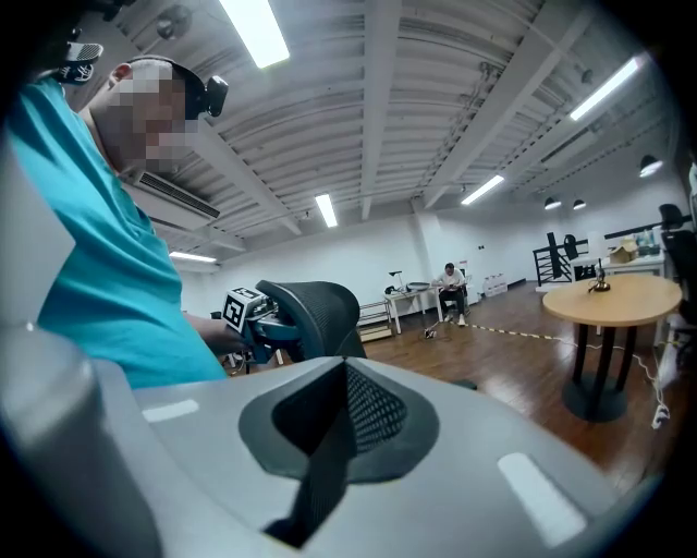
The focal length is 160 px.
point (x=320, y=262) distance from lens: 3957 mm
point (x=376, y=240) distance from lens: 3960 mm
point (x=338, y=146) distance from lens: 2048 mm
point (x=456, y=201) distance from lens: 3851 mm
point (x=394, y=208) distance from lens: 4006 mm
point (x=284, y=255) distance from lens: 3992 mm
